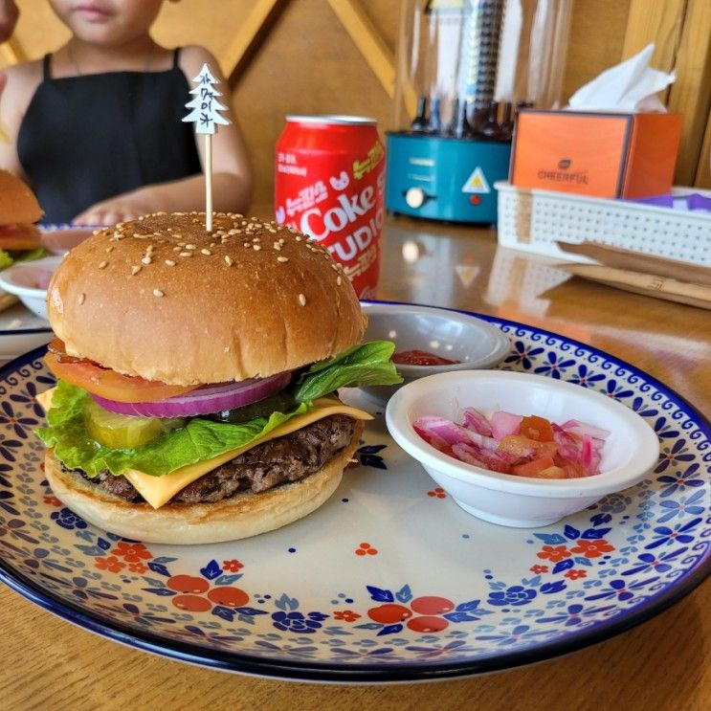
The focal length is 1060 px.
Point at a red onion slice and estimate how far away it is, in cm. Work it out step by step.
Pixel: (203, 399)
Edge pixels: (105, 409), (287, 384)
Size in pixels = sqrt((287 - 105)^2 + (409 - 384)^2) = 184 px
True size ≈ 6.4 cm
Distance from the camera = focal length * true size / size in pixels = 1060 * 6.4 / 184 = 36.9 cm
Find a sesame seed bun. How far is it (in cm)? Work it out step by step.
Pixel: (200, 514)
Edge pixels: (62, 502), (335, 488)
Size in pixels = sqrt((335 - 62)^2 + (502 - 488)^2) = 273 px
True size ≈ 9.2 cm
Distance from the camera = focal length * true size / size in pixels = 1060 * 9.2 / 273 = 35.7 cm
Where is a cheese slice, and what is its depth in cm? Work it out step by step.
Pixel: (200, 468)
Edge pixels: (125, 474), (372, 416)
Size in pixels = sqrt((372 - 125)^2 + (474 - 416)^2) = 254 px
True size ≈ 8.6 cm
Distance from the camera = focal length * true size / size in pixels = 1060 * 8.6 / 254 = 35.9 cm
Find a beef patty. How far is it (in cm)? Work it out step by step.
Pixel: (255, 464)
Edge pixels: (97, 485), (351, 437)
Size in pixels = sqrt((351 - 97)^2 + (485 - 437)^2) = 258 px
True size ≈ 9.1 cm
Distance from the camera = focal length * true size / size in pixels = 1060 * 9.1 / 258 = 37.4 cm
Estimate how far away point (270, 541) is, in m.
0.36
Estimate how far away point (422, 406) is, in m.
0.40
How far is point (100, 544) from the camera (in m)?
0.35
